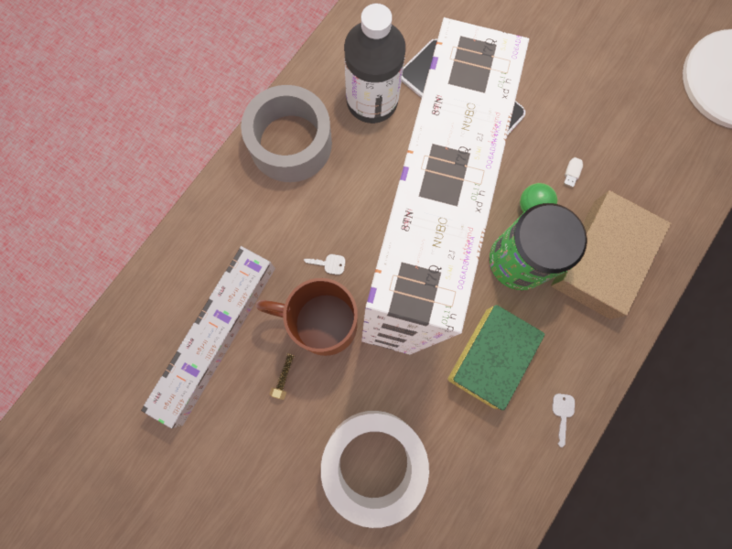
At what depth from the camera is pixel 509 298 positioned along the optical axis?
2.018 ft

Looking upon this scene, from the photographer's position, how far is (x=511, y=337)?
56.6 cm

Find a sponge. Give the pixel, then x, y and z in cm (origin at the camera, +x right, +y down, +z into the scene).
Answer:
(496, 357), at (14.2, 9.0, 56.2)

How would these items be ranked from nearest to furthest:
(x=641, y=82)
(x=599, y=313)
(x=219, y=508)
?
(x=219, y=508), (x=599, y=313), (x=641, y=82)

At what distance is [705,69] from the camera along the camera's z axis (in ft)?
2.176

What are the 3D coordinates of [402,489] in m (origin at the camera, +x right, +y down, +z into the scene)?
(0.038, 0.228, 0.545)

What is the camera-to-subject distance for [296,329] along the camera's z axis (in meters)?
0.581

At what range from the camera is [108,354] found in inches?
23.42

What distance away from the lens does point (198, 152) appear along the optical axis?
1437 millimetres

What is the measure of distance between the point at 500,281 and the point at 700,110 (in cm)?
35.2

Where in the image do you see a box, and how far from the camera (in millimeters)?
[445, 189], 319 millimeters

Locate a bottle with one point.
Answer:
(373, 65)

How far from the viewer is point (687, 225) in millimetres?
637

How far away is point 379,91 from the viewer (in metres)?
0.585

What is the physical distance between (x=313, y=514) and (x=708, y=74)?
728 millimetres

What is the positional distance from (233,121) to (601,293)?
1.179 metres

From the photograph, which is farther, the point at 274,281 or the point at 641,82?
the point at 641,82

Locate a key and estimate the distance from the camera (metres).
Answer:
(330, 263), 0.616 metres

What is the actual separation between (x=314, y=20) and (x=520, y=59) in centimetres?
135.9

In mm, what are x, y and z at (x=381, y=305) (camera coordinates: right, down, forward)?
(9, 18, 304)

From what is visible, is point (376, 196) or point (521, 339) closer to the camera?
point (521, 339)
